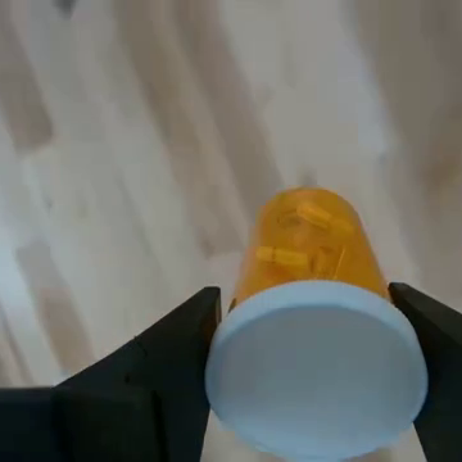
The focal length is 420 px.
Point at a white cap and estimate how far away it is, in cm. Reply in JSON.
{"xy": [316, 377], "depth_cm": 8.6}
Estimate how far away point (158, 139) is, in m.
0.345
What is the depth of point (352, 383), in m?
0.085
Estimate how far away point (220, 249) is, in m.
0.346
